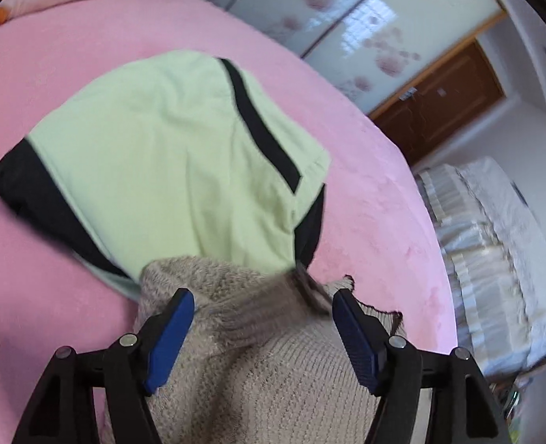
Say whether point (267, 340) is located less than 30cm from the camera that shot this. (yes/no)
yes
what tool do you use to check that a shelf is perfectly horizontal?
a spirit level
What is the distance between the light green garment at (168, 160) and the sweater at (262, 365), measured point to point? Answer in centimeters.
16.5cm
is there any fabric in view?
yes, there are pieces of fabric in view.
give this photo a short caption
a two-fingered gripper reaching for clothes laid on a pink sheet.
Looking at this photo, what's the depth of the light green garment at (168, 160)? Answer in centimeters.
17.0cm
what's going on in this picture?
a gripper with two dark fingers is over a crumpled grey-brown garment, next to a pale green one with black trim on a pink surface.
Where along the depth axis is the sweater at (262, 365), counting from the camera? Answer in centimeters.
14.3cm
